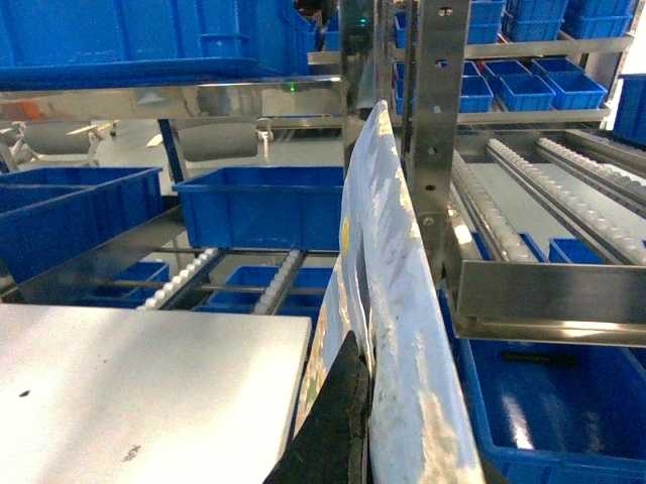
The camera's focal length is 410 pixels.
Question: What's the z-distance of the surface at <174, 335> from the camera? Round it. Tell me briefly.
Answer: The estimated depth of the surface at <174, 335> from the camera is 0.61 m.

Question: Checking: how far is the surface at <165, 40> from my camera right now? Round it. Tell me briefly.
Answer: The range from the camera to the surface at <165, 40> is 0.44 m.

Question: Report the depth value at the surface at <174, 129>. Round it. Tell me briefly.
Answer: The surface at <174, 129> has a depth from the camera of 1.24 m.

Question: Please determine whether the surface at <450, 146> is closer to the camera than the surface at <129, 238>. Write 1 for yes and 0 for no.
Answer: 1

